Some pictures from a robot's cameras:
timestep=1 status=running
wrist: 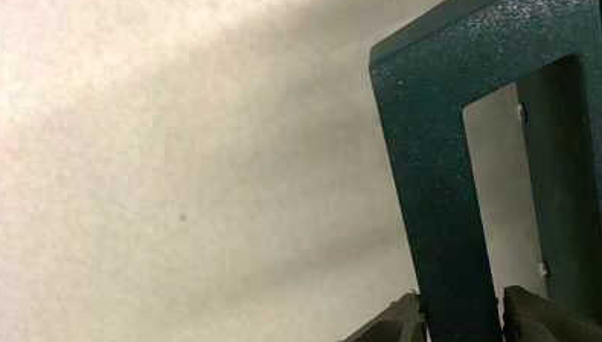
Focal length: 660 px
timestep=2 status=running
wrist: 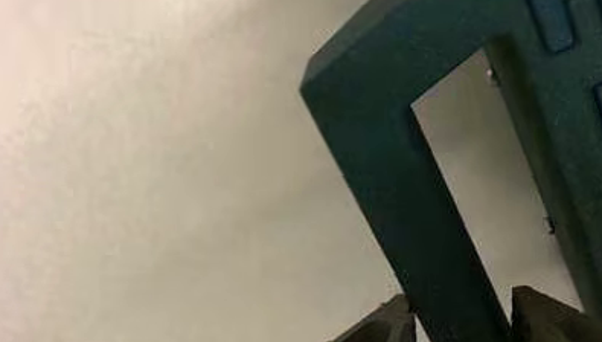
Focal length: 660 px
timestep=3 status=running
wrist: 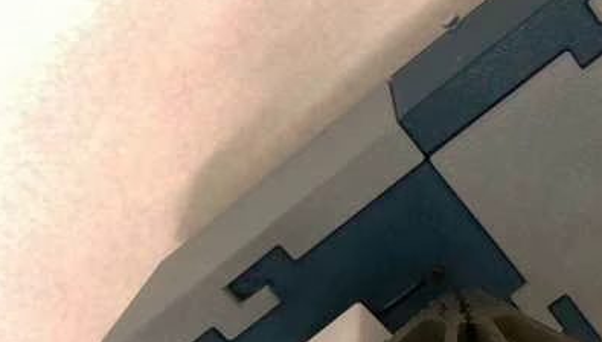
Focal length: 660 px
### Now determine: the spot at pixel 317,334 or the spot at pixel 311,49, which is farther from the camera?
the spot at pixel 311,49

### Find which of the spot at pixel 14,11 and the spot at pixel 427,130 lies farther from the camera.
the spot at pixel 14,11

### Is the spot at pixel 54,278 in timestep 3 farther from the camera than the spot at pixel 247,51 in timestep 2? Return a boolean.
true

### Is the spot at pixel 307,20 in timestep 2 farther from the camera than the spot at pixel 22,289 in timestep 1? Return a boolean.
false

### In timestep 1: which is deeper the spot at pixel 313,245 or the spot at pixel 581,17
the spot at pixel 313,245

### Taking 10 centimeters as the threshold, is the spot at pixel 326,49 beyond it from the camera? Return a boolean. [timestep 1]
true

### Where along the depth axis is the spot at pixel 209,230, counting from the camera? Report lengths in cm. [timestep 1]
about 22.7 centimeters

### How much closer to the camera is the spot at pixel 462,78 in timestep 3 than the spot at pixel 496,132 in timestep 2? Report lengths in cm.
6.5 centimeters

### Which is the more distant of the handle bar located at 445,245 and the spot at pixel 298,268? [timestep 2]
the spot at pixel 298,268

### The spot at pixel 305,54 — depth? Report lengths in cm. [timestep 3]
about 22.4 centimeters

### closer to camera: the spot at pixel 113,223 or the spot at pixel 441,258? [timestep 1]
the spot at pixel 441,258

